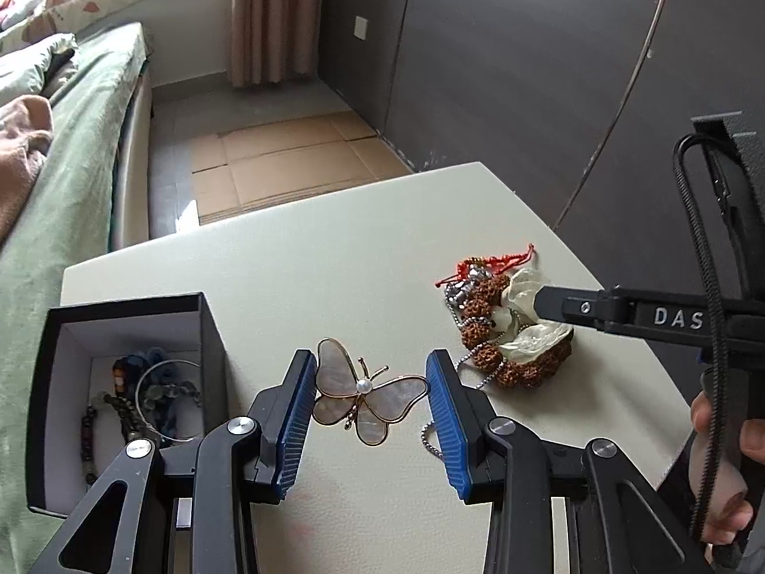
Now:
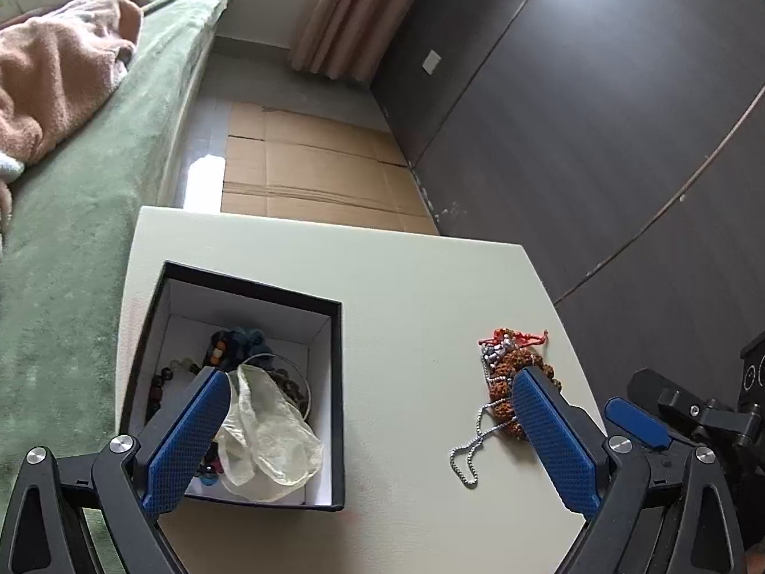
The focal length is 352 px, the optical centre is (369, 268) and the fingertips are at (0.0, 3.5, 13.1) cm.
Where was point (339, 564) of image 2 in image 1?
out of view
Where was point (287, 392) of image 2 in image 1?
[195, 404]
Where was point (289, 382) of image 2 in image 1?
[194, 393]
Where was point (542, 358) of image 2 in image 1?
[526, 277]
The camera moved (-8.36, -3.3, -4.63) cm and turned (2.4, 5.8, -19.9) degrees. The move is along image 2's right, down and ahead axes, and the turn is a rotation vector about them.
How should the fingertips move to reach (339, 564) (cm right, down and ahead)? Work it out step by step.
In image 1: out of view, so can't triangulate
Estimated depth ~ 15.3 cm
Right of the camera ~ -1.7 cm
Down from the camera ~ 17.5 cm
From the fingertips = (right, down, depth) - fingertips = (-1.7, 17.5, 15.3) - (0.0, 3.5, 13.1) = (-1.7, 14.0, 2.2) cm
If I closed now, would that point be between the fingertips? no
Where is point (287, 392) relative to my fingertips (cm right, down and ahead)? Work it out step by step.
In image 1: (195, 404)
Lens distortion: too large to triangulate
Estimated depth ~ 19.8 cm
Right of the camera ~ -4.9 cm
Down from the camera ~ 7.5 cm
From the fingertips = (right, down, depth) - fingertips = (-4.9, 7.5, 19.8) - (0.0, 3.5, 13.1) = (-4.9, 4.0, 6.7) cm
If I closed now, would that point be between the fingertips? no
